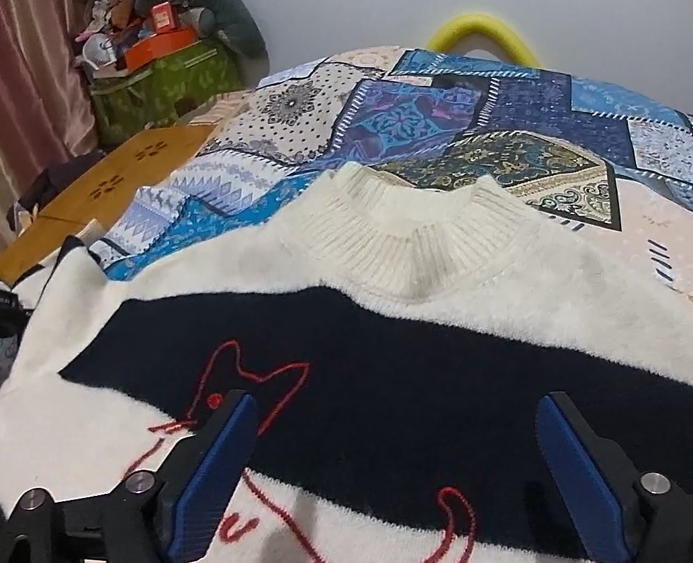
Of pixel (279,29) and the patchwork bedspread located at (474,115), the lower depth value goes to the patchwork bedspread located at (474,115).
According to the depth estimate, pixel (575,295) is 18 cm from the camera.
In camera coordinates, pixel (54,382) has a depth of 23 cm.
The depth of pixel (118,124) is 150 cm.
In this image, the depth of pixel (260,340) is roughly 21 cm.
